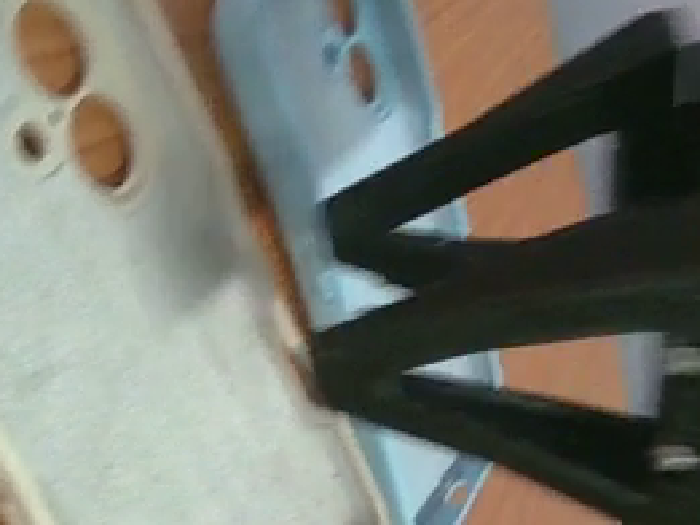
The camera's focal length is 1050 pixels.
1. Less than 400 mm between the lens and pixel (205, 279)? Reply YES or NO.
YES
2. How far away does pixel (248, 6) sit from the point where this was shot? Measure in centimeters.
Somewhere near 22.2 cm.
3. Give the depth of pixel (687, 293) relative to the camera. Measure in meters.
Approximately 0.144 m.
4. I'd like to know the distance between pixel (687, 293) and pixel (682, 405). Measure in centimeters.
They're about 2.2 cm apart.
